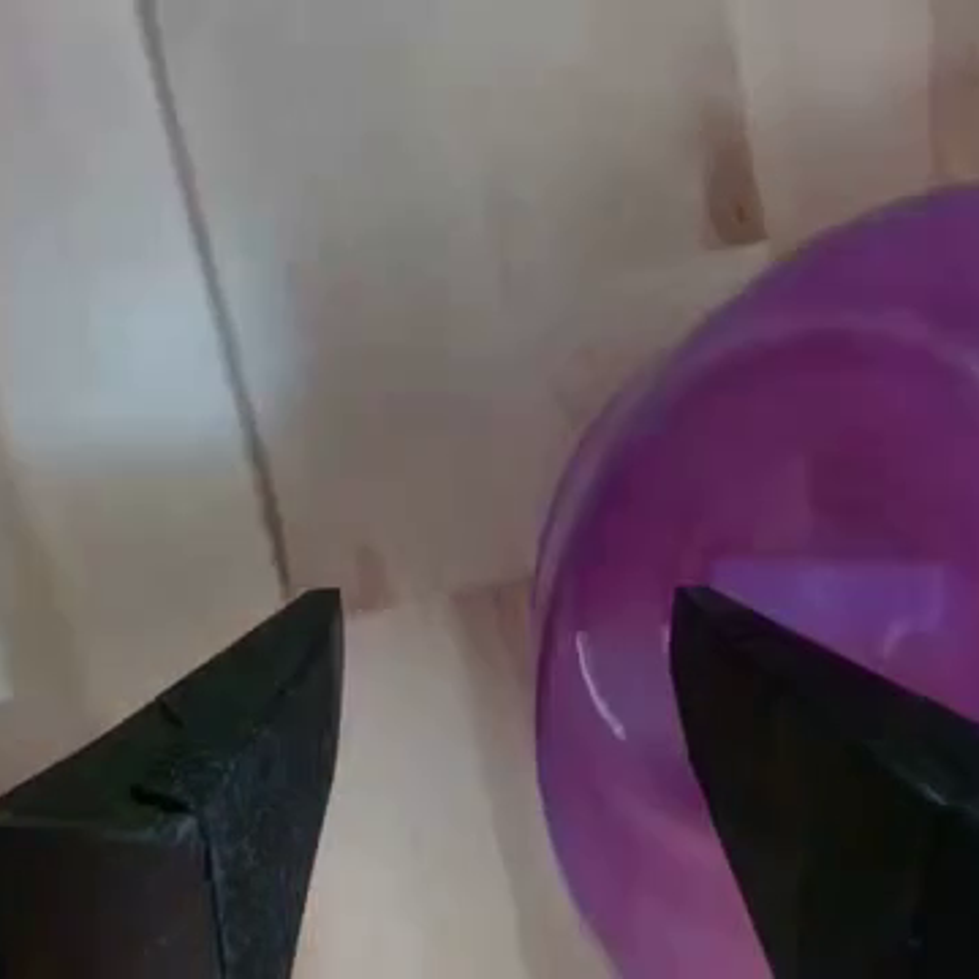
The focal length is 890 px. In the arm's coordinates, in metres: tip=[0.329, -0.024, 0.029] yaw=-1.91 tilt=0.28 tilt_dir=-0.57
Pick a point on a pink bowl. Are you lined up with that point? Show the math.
Pink bowl: at (966, 450)
Where the gripper would land: (494, 591)
Gap right in the image ≈ 0.075 m
Gap up in the image ≈ 0.022 m
Image right, in the arm's axes = (cos(yaw), sin(yaw)) = (cos(-1.91), sin(-1.91)) = (-0.333, -0.943)
Image up, in the arm's axes = (-sin(yaw), cos(yaw)) = (0.943, -0.333)
Move = gap right × image right + gap up × image up = 0.075 × (-0.333, -0.943) + 0.022 × (0.943, -0.333) = (-0.004, -0.078) m
Goal = tip + move = (0.329, -0.024) + (-0.004, -0.078) = (0.325, -0.102) m
Length of the move = √((-0.004)² + (-0.078)²) = 0.078 m
Lined up (within 0.02 m)? 0.078 ≥ 0.02, so no
